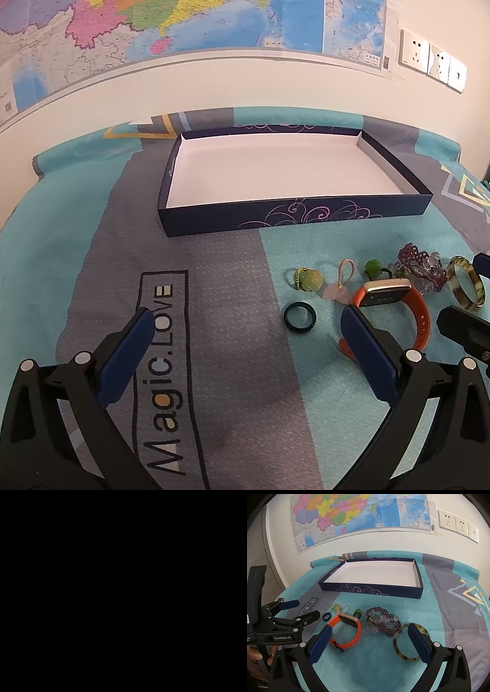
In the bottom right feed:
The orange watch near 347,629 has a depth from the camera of 16 centimeters.
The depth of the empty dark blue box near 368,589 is 22 centimeters.
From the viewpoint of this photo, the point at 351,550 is 43 centimeters away.
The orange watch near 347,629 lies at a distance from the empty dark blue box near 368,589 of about 10 centimeters.
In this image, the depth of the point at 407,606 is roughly 18 centimeters.
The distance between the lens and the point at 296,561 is 61 centimeters.
